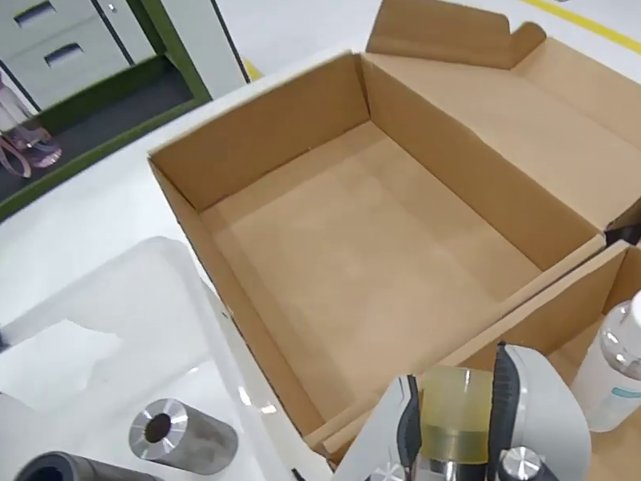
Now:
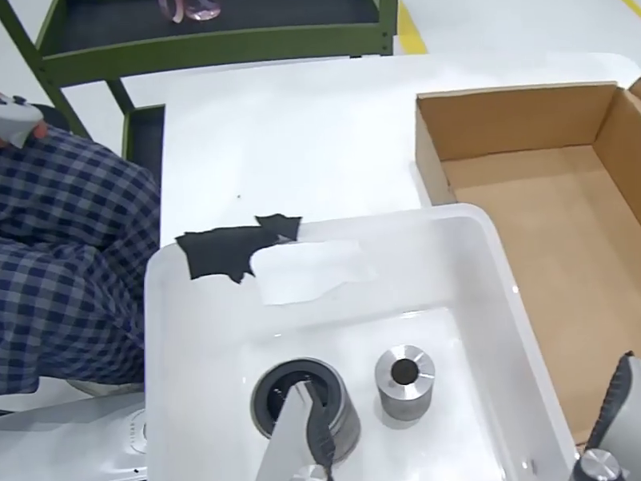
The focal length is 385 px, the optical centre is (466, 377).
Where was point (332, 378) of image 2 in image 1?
[66, 463]
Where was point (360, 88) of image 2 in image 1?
[140, 168]
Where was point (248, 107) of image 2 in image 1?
[45, 232]
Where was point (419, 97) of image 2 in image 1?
[150, 155]
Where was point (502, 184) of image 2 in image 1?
[283, 197]
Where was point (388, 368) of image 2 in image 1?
[142, 431]
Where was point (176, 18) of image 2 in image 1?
[25, 174]
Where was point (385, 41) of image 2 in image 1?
hidden
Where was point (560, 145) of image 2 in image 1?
[337, 134]
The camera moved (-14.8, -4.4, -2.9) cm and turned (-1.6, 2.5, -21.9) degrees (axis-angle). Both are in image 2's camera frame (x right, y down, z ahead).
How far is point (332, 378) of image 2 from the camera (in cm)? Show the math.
Same point in image 1: (66, 463)
Lens distortion: too large to triangulate
Depth by eye ≈ 21.5 cm
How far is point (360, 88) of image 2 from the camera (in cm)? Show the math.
Same point in image 1: (140, 168)
Lens distortion: too large to triangulate
Depth by eye ≈ 42.1 cm
